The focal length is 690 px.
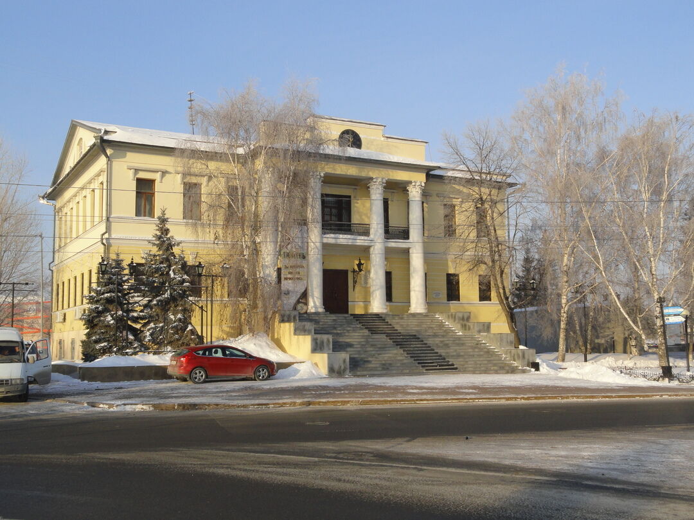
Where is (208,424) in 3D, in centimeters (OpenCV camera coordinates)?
(-285, 340, 1423)

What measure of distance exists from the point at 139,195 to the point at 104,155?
2.66 metres

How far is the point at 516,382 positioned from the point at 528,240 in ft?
49.3

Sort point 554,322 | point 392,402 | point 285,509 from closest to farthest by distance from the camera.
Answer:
point 285,509 < point 392,402 < point 554,322

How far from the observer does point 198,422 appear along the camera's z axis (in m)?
14.7

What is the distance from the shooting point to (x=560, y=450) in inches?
426

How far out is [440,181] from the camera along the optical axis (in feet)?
142

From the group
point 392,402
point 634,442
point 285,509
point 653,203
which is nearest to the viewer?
point 285,509

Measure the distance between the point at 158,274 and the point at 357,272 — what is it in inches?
502

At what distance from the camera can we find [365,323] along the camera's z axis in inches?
1395

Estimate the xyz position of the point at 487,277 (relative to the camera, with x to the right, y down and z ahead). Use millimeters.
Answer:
(8603, 1083, 42281)

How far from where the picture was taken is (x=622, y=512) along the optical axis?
23.1 ft

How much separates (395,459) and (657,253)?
87.8ft

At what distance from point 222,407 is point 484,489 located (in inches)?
451

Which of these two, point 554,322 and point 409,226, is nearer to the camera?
point 409,226

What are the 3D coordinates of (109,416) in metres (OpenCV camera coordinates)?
(-5.47, 3.62, 15.88)

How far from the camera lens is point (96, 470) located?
29.6 ft

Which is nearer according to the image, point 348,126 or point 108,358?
point 108,358

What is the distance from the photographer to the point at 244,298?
31500mm

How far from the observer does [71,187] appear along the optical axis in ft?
144

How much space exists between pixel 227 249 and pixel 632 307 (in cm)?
2352

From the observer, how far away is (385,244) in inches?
1534
